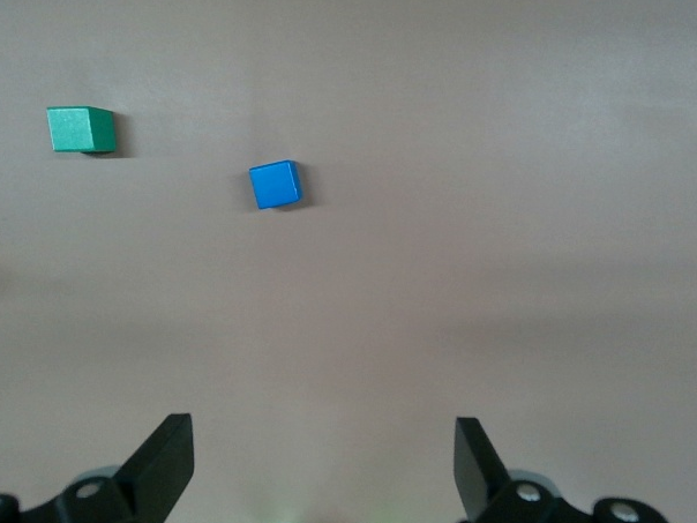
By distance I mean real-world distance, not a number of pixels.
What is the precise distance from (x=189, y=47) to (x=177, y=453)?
532mm

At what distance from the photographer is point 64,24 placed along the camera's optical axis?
1.769ft

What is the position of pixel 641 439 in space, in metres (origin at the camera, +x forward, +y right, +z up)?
(0.643, 0.433, -0.263)

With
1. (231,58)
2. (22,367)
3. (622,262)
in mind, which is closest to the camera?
(231,58)

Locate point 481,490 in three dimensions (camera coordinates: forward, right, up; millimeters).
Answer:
(117, 36, -61)

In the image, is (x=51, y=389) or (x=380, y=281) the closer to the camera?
(x=380, y=281)

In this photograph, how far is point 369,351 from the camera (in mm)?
620

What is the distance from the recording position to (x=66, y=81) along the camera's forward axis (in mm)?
552

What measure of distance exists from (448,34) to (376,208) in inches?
8.89

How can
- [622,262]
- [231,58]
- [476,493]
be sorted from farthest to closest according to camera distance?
[622,262] → [231,58] → [476,493]

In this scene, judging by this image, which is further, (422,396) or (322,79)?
(422,396)

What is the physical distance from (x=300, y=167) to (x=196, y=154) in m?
0.13

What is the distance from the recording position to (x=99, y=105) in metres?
0.56

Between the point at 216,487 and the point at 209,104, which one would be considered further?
the point at 216,487

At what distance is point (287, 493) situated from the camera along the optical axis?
671mm

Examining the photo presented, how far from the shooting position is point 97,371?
632 millimetres

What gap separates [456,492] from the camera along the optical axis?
0.67 metres

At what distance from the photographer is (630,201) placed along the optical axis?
0.57m

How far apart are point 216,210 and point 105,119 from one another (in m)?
0.17

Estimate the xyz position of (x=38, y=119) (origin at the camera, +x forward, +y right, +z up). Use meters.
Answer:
(0.562, -0.386, 0.177)

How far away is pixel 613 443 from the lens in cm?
64.5

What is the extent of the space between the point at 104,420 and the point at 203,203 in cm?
35.5

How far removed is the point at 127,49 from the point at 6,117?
0.582ft
